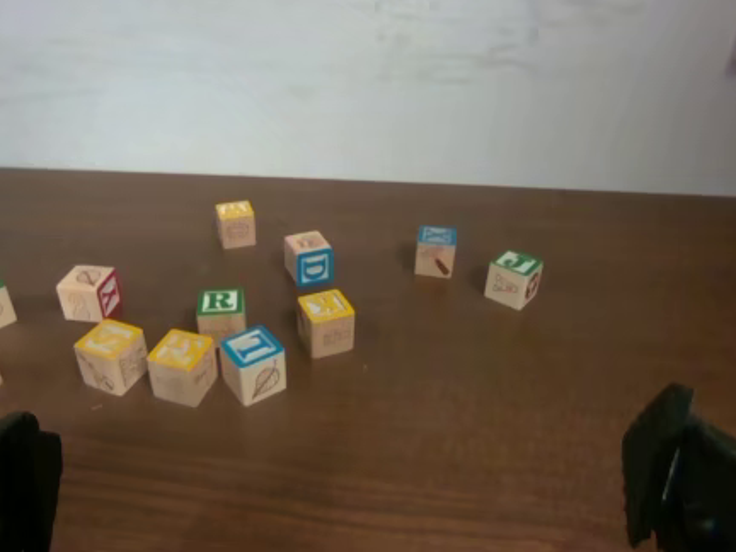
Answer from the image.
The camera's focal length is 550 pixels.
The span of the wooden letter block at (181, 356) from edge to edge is 4.4cm.
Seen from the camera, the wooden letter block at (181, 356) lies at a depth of 32.8cm.
